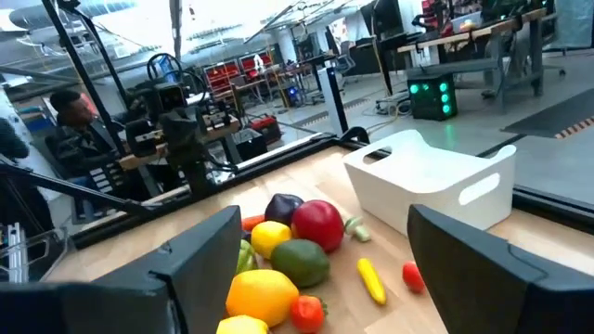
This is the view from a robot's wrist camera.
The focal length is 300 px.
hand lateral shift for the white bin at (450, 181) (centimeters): right by 14.5
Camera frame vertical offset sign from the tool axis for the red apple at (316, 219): down
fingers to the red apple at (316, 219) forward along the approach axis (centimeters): 23.7
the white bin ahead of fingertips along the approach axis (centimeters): 18.6
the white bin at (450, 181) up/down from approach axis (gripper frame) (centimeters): down by 6.5
